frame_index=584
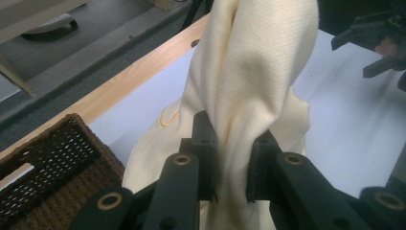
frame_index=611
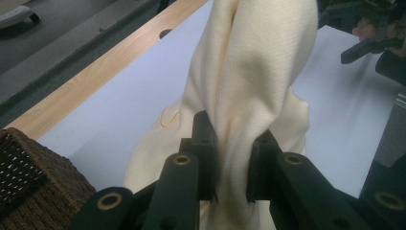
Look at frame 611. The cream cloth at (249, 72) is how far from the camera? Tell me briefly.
Depth: 7.6 cm.
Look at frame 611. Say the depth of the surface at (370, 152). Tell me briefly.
About 36.2 cm.
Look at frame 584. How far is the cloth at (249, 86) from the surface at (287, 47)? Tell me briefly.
About 1.8 cm apart.
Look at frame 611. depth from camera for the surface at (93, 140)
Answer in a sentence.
It's about 37.9 cm away.
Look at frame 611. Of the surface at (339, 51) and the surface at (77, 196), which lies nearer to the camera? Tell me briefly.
Should be the surface at (77, 196).
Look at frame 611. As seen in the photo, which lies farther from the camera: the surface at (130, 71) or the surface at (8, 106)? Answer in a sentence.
The surface at (8, 106) is the farther one.
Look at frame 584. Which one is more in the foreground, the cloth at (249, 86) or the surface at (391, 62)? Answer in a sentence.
It's the cloth at (249, 86).
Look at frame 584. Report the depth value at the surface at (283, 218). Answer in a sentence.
The camera is 6.7 cm from the surface at (283, 218).
